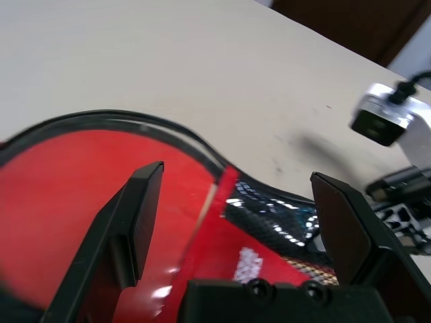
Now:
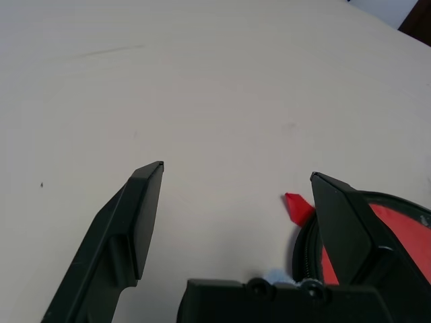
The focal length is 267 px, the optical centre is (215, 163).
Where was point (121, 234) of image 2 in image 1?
on the gripper
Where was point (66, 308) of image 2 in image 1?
on the gripper
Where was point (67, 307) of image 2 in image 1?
on the gripper
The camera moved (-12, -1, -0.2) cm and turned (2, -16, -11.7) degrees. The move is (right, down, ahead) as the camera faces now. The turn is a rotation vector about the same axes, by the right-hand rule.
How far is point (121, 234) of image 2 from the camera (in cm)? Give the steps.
Same point in image 1: it moves with the camera, so can't triangulate
Depth by eye ≈ 7.6 cm
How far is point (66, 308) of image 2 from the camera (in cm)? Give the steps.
Same point in image 1: it moves with the camera, so can't triangulate
Depth by eye ≈ 5.7 cm
